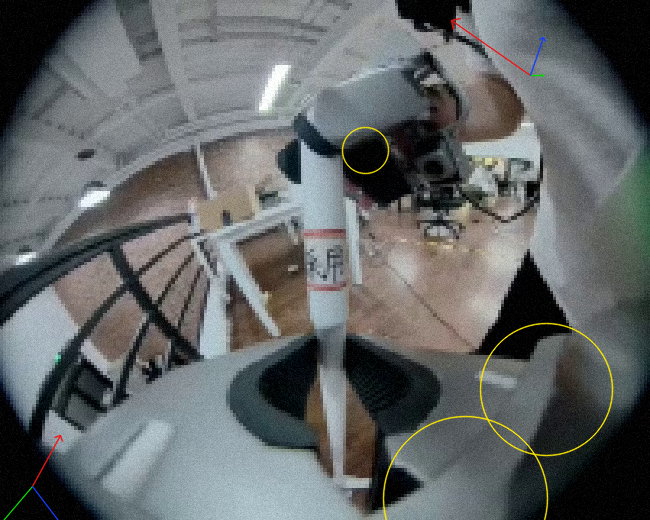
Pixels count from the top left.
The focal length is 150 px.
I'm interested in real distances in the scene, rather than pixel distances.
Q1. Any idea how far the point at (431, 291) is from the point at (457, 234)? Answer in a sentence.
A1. The direct distance between the point at (431, 291) and the point at (457, 234) works out to 1.08 m.

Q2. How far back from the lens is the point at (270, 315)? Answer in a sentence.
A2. The z-distance from the camera to the point at (270, 315) is 1.14 m.

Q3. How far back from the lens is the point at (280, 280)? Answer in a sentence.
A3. The camera is separated from the point at (280, 280) by 1.58 m.

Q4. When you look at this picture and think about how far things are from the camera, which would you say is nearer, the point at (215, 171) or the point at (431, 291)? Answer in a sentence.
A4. In the depth comparison of the point at (215, 171) and the point at (431, 291), the closer one is the point at (431, 291).

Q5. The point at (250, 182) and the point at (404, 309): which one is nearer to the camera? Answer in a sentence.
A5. Depth-wise, of the point at (250, 182) and the point at (404, 309), the nearer is the point at (404, 309).

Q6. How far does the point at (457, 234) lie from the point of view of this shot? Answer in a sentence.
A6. Seen from the camera, the point at (457, 234) lies at a depth of 1.51 m.

